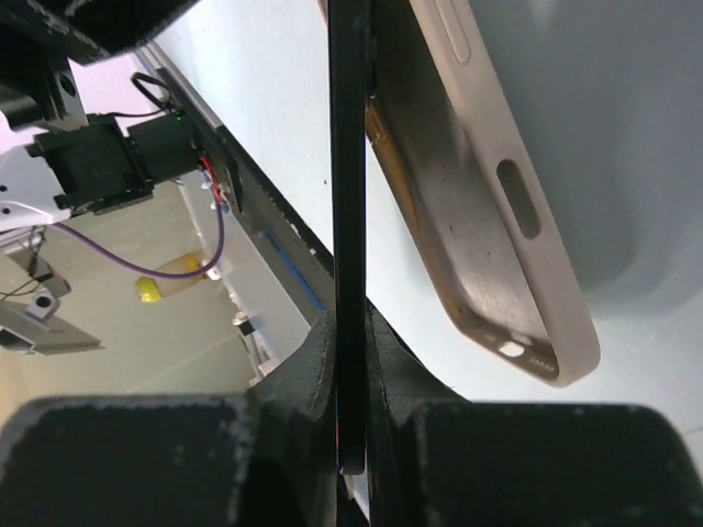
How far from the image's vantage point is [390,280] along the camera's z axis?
236mm

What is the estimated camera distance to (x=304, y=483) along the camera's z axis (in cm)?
5.1

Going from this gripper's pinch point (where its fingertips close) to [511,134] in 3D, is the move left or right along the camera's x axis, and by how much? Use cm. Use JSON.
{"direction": "right", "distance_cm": 3.9}

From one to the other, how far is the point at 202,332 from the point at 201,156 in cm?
110.6

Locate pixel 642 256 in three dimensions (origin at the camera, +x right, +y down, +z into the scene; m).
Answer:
(0.073, 0.000, 0.107)

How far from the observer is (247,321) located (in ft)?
2.828

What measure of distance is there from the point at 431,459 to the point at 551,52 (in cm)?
10.8

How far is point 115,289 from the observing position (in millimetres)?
1250

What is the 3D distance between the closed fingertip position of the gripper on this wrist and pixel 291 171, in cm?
16.4

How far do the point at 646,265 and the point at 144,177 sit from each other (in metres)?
0.437

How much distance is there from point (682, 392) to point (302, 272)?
0.954 ft

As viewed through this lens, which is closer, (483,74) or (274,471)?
(274,471)

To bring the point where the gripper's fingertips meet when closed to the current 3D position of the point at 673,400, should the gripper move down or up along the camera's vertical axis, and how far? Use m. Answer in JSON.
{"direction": "down", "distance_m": 0.023}

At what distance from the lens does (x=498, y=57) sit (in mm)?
118

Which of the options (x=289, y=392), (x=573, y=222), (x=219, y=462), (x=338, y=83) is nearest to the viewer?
(x=219, y=462)

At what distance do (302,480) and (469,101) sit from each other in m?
0.087

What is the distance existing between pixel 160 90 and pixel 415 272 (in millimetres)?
438

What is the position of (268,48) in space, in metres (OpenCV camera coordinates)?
(-0.047, -0.115, 0.238)

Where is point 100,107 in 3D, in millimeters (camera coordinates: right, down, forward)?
(-404, -240, 688)

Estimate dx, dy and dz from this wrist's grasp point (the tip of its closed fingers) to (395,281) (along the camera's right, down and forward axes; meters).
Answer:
(0.024, -0.004, 0.082)

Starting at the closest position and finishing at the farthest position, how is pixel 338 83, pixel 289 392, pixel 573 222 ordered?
pixel 289 392, pixel 338 83, pixel 573 222

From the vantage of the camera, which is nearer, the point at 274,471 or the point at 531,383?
the point at 274,471

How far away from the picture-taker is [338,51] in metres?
0.094

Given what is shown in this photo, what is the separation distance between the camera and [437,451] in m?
0.031

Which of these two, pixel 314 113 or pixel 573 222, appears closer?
pixel 573 222

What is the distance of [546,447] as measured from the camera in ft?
0.103

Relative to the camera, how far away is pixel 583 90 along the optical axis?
0.102 meters
